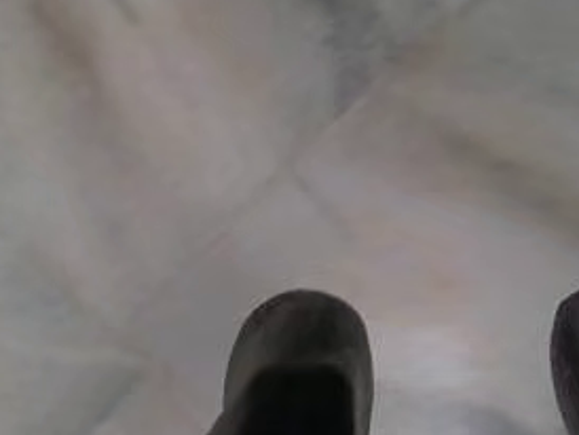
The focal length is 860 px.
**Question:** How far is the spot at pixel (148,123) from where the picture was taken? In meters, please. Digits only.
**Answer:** 0.700

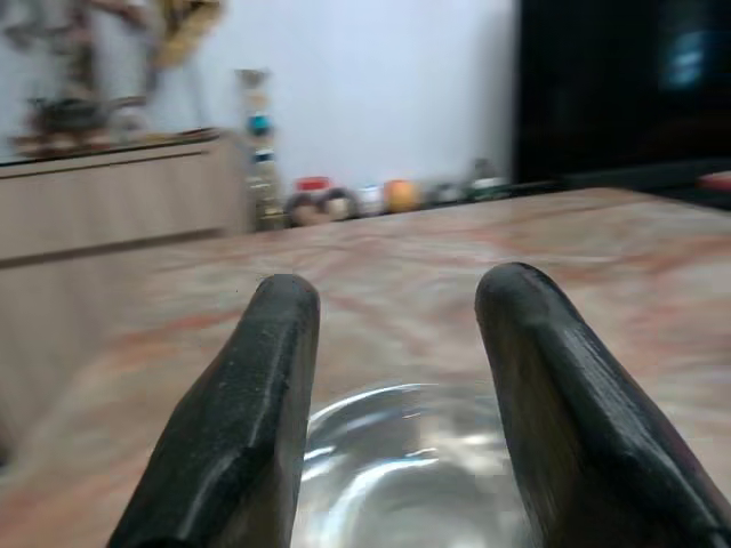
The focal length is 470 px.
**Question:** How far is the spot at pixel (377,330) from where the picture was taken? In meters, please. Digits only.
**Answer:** 0.445

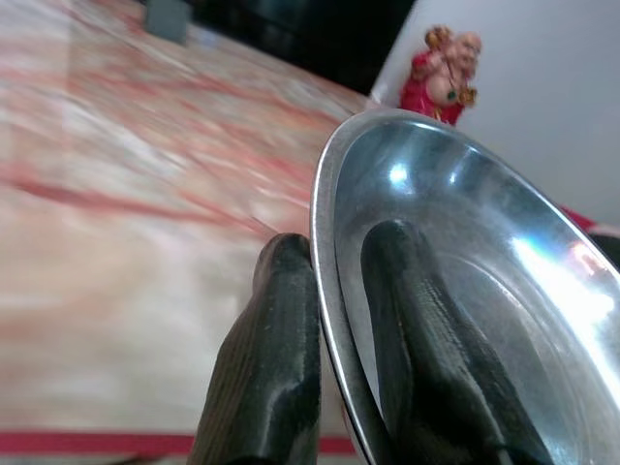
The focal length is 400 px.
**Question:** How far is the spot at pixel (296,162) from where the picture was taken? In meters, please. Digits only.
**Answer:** 0.438

